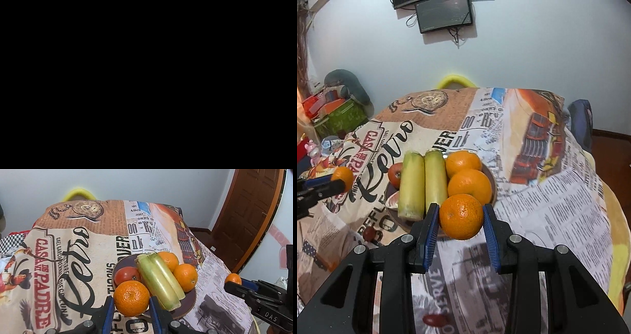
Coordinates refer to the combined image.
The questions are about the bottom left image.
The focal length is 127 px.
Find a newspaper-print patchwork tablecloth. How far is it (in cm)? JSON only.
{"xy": [82, 262], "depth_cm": 28.6}
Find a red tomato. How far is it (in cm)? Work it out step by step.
Location: (126, 276)
Opposite edges: (114, 279), (138, 273)
Size in the image = √((138 - 114)² + (279 - 273)²) = 25 px
Physical size ≈ 4.6 cm
Depth = focal length · physical size / size in the image = 127 · 4.6 / 25 = 23.4 cm
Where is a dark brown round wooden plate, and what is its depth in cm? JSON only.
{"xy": [191, 299], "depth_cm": 24.7}
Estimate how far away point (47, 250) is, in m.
0.28
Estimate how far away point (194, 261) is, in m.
0.37
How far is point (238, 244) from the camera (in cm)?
144.6
